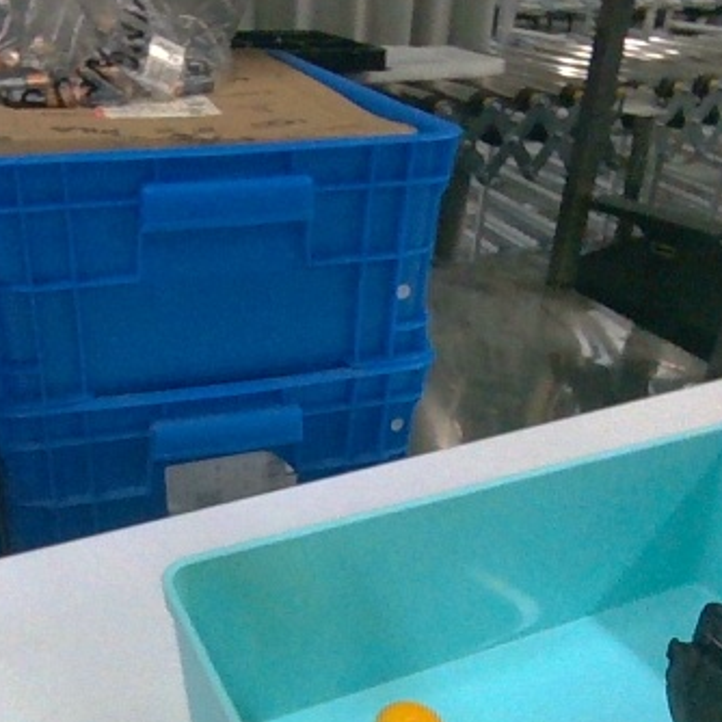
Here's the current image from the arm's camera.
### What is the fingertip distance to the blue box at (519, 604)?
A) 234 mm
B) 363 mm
B)

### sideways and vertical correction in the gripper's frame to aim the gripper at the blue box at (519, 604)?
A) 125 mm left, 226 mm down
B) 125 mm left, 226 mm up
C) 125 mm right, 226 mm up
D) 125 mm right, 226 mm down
D)

